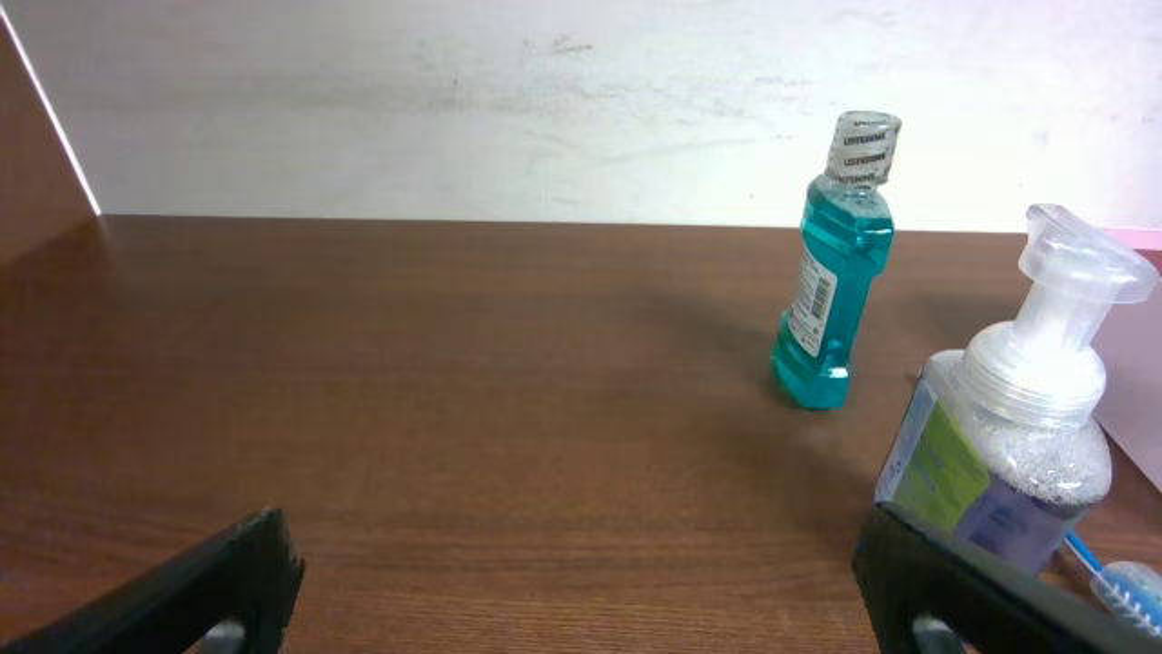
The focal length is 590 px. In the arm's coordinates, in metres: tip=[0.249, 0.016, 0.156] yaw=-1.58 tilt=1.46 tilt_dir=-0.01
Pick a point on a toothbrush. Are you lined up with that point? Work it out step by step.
Toothbrush: pixel (1122, 584)
Spot straight below the gripper: below the image
Offset right in the image ≈ 0.245 m
Offset up in the image ≈ 0.097 m
Image right, in the arm's axes = (cos(yaw), sin(yaw)) = (cos(-1.58), sin(-1.58)) = (-0.009, -1.000)
Image up, in the arm's axes = (-sin(yaw), cos(yaw)) = (1.000, -0.009)
Move = offset right × image right + offset up × image up = 0.245 × (-0.009, -1.000) + 0.097 × (1.000, -0.009) = (0.095, -0.246) m
Target = tip + move = (0.249, 0.016) + (0.095, -0.246) = (0.344, -0.230) m
Distance to move = √(0.095² + (-0.246)²) = 0.264 m
Lined up (within 0.02 m)? 0.264 ≥ 0.02, so no
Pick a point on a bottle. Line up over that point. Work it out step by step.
Bottle: pixel (848, 229)
Spot straight below the gripper: below the image
Offset right in the image ≈ 0.144 m
Offset up in the image ≈ 0.231 m
Image right, in the arm's axes = (cos(yaw), sin(yaw)) = (cos(-1.58), sin(-1.58)) = (-0.009, -1.000)
Image up, in the arm's axes = (-sin(yaw), cos(yaw)) = (1.000, -0.009)
Move = offset right × image right + offset up × image up = 0.144 × (-0.009, -1.000) + 0.231 × (1.000, -0.009) = (0.230, -0.146) m
Target = tip + move = (0.249, 0.016) + (0.230, -0.146) = (0.479, -0.130) m
Distance to move = √(0.230² + (-0.146)²) = 0.272 m
Already lined up (within 0.02 m)? 0.272 ≥ 0.02, so no
